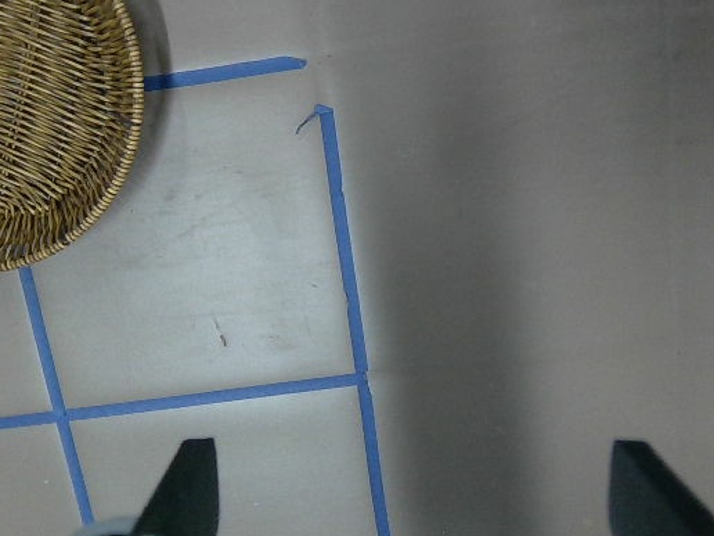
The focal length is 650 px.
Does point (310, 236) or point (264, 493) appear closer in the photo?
point (310, 236)

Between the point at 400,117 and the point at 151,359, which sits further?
the point at 151,359

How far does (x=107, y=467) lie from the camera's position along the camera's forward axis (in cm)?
52.0

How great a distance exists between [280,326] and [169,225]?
0.110 metres

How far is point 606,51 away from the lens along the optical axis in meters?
0.432

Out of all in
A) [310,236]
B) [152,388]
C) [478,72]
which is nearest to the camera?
[478,72]

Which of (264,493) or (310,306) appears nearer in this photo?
(310,306)

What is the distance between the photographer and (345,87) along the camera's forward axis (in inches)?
17.26

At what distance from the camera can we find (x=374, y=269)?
1.560 ft

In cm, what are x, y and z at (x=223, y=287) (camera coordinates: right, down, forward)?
(-9.9, 1.4, 47.9)

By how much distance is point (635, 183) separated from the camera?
1.504ft

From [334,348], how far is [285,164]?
14.3cm

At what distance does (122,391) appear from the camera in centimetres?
50.1

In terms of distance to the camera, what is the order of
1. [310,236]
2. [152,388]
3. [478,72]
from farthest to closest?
1. [152,388]
2. [310,236]
3. [478,72]

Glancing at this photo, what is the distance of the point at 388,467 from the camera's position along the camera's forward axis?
521mm

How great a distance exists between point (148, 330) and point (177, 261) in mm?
60

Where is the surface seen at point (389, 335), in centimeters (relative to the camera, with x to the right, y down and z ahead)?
(2.5, 5.1, 49.0)

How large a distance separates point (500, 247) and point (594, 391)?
0.140 metres

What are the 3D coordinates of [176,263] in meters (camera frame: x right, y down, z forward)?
(-0.132, -0.003, 0.473)

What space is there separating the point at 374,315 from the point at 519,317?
0.358 feet

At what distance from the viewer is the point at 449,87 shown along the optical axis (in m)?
0.439

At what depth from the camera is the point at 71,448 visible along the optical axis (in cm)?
51.5

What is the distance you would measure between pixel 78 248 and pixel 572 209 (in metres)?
0.359
